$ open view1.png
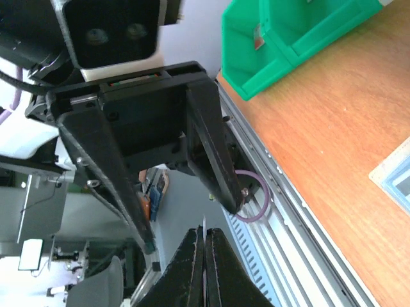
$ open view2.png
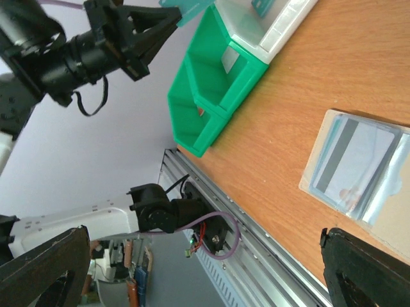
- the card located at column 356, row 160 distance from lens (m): 0.252
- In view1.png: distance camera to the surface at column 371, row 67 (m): 0.293
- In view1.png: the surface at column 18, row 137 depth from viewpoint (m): 0.337
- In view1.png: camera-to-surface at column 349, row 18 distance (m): 0.291
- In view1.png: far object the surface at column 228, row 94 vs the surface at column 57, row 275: surface at column 57, row 275
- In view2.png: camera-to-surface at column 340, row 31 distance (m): 0.296
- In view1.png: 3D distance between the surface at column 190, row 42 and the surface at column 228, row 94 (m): 0.186
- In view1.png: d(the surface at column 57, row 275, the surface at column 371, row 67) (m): 3.838
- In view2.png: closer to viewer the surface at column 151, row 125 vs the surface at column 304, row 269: surface at column 304, row 269
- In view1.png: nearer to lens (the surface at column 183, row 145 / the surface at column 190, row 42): surface at column 183, row 145
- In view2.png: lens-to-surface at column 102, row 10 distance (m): 0.288
